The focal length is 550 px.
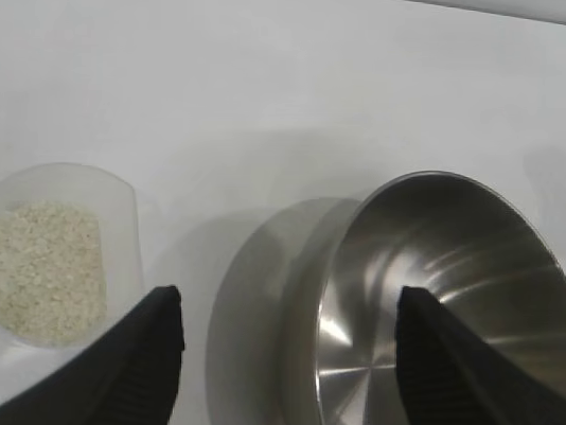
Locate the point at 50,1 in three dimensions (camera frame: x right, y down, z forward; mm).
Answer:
(-132, -120, 312)

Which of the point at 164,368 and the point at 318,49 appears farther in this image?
the point at 318,49

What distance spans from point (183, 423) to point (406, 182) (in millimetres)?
176

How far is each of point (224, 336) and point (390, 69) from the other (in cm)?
27.0

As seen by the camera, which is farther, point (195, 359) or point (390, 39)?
point (390, 39)

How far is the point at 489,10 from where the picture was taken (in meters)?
0.576

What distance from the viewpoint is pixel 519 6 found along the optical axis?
586 millimetres

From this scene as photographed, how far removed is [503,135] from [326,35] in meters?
0.204

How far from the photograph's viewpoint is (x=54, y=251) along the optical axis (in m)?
0.232

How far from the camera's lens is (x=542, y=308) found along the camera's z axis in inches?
13.24

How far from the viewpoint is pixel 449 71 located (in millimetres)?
501

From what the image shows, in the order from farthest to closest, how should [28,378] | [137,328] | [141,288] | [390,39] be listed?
[390,39]
[141,288]
[28,378]
[137,328]

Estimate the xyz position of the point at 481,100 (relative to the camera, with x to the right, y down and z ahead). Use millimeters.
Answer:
(187, -106, 512)

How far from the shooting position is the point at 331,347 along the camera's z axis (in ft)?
1.116

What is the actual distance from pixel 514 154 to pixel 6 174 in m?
0.429

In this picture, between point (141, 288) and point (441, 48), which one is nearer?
point (141, 288)

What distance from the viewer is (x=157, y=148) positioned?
0.324 metres

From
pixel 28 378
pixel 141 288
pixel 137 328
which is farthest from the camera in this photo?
pixel 141 288

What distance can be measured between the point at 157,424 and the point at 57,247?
0.149 meters

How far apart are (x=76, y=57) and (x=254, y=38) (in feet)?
0.423

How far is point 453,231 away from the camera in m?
0.355

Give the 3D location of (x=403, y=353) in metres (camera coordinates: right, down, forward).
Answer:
(0.026, 0.030, 0.117)

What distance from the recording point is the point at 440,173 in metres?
0.309
